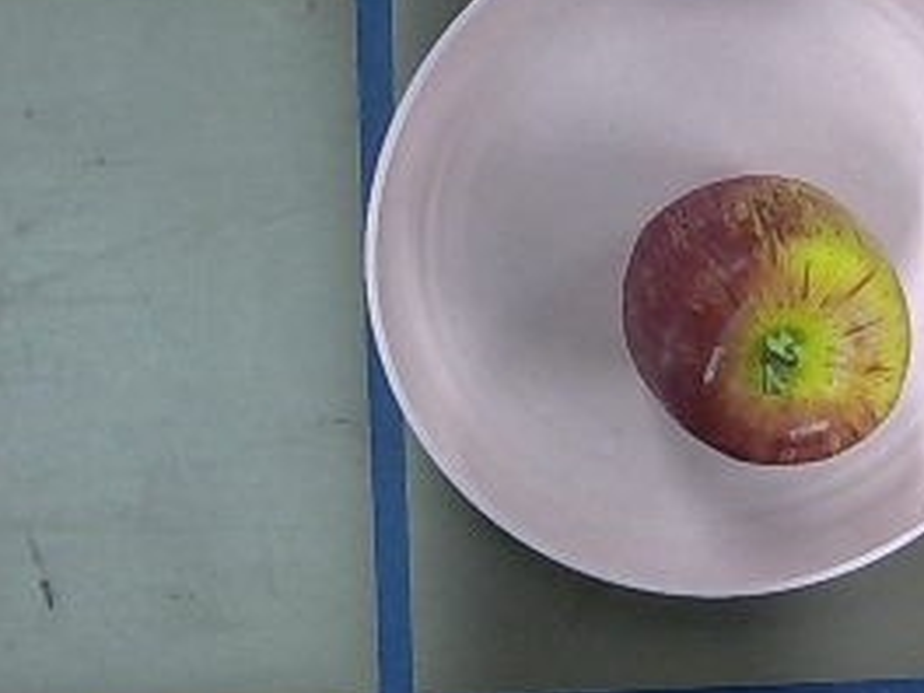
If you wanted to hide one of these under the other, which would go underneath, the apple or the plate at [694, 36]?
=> the apple
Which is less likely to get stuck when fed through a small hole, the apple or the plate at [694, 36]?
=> the apple
